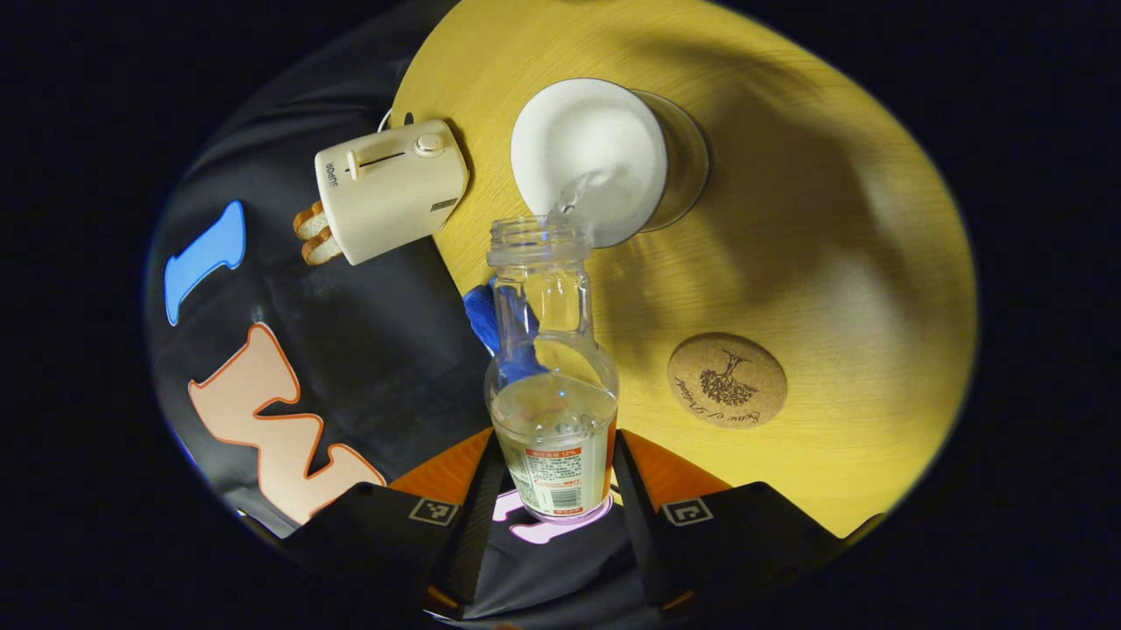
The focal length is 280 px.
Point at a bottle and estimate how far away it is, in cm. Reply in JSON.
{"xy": [550, 386], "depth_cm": 10.0}
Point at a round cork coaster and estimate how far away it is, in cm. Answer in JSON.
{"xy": [725, 373], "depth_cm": 15.2}
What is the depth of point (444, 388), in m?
0.439
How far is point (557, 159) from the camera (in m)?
0.127
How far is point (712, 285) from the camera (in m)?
0.143
